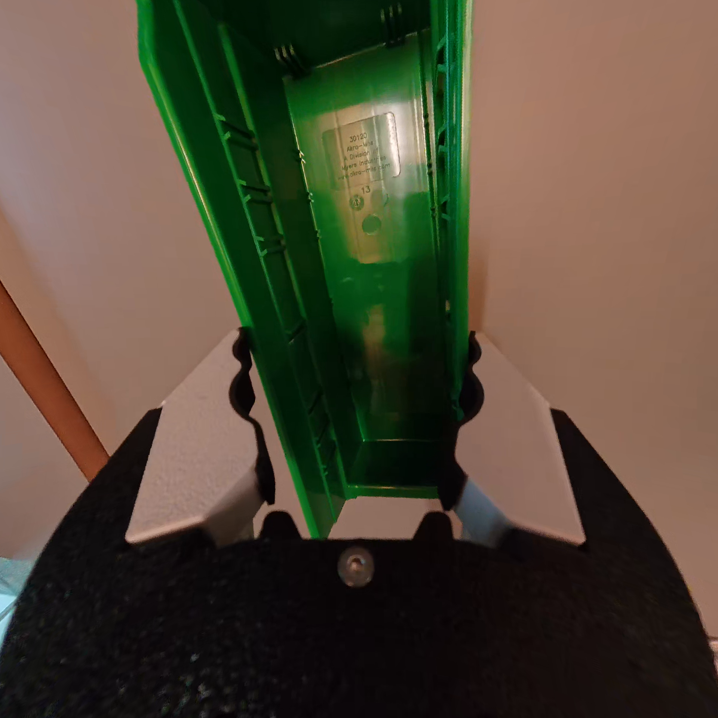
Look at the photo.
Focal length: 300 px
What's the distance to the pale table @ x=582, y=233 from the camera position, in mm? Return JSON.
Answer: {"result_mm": 179}
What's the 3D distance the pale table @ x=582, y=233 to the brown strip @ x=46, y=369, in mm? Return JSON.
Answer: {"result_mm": 485}
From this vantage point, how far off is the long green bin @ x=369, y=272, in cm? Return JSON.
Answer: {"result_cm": 18.9}
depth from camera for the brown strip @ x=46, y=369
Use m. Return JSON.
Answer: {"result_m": 0.314}
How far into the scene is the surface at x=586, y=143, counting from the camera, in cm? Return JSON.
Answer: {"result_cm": 16.1}
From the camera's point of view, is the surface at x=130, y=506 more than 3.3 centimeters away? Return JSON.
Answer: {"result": true}
